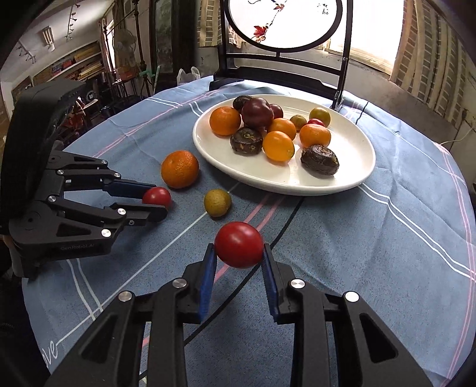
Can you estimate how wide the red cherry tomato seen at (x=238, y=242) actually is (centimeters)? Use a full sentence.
To fit around the red cherry tomato seen at (x=238, y=242), the fingers should spread 3.0 centimetres.
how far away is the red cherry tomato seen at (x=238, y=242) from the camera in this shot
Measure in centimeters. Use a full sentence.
The red cherry tomato seen at (x=238, y=242) appears at a camera distance of 10.6 centimetres.
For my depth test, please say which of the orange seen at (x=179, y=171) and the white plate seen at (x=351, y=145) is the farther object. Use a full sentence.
For the orange seen at (x=179, y=171) versus the white plate seen at (x=351, y=145), the deeper object is the white plate.
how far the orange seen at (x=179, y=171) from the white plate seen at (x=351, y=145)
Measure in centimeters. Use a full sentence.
Between the orange seen at (x=179, y=171) and the white plate seen at (x=351, y=145), the distance is 24.4 centimetres.
